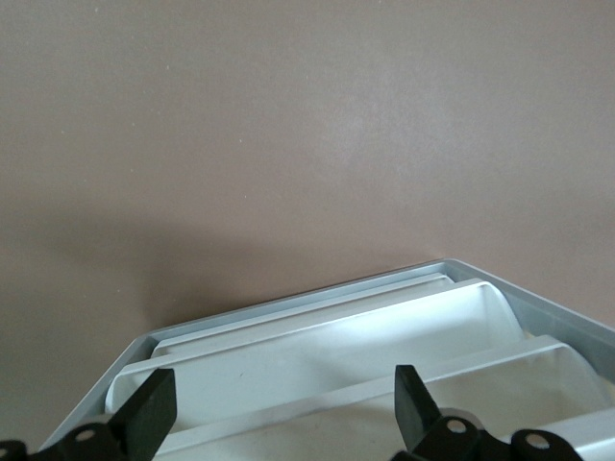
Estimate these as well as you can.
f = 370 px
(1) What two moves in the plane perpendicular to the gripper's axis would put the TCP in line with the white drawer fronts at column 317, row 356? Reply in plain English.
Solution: The gripper should go 15 mm right and 24 mm down.
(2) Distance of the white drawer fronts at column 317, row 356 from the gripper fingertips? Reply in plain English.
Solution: 81 mm in a straight line.
